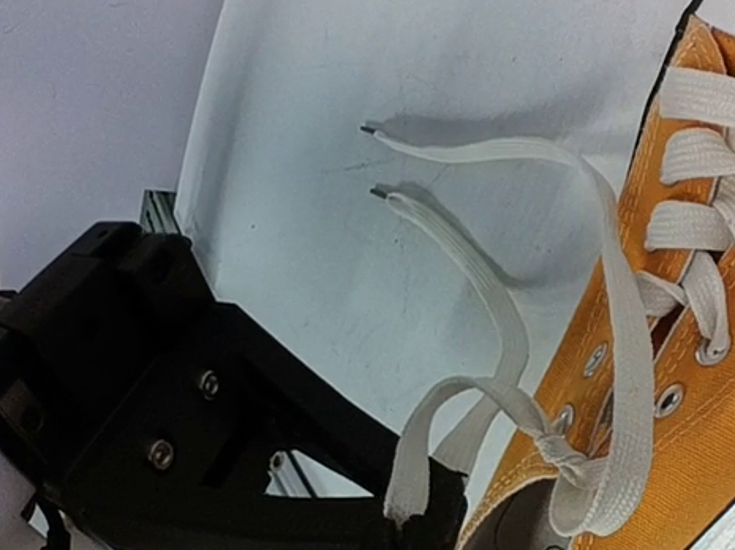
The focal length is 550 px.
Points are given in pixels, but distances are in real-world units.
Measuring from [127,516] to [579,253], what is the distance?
16.8cm

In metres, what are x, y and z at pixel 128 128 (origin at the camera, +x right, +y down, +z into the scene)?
(-0.277, -0.166, 0.574)

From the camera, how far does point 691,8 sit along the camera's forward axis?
11.4cm

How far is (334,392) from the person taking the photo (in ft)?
0.409

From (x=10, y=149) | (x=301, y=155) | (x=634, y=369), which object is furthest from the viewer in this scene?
(x=10, y=149)

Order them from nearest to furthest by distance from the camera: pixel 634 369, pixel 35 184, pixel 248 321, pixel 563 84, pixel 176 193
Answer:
pixel 634 369, pixel 248 321, pixel 563 84, pixel 35 184, pixel 176 193

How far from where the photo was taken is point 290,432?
0.449 ft

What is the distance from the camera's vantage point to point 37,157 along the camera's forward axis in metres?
0.539

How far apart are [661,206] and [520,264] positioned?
0.102 metres

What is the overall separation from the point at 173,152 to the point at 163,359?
1.798ft

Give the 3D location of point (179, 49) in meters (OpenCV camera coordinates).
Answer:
(-0.212, -0.248, 0.548)

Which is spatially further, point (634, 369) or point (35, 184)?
point (35, 184)

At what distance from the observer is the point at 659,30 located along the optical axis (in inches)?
6.19

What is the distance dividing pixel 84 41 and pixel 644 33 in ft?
1.787

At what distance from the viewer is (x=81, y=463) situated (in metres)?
0.104

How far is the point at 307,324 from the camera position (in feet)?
1.178

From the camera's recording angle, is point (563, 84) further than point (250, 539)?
Yes

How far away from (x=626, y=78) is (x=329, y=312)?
0.222m

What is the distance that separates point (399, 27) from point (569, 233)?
15.8 centimetres

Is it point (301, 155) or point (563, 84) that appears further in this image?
point (301, 155)

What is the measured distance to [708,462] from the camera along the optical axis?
0.113m

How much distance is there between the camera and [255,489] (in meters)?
0.135

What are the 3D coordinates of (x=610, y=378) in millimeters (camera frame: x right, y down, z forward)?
(54, 24, 112)
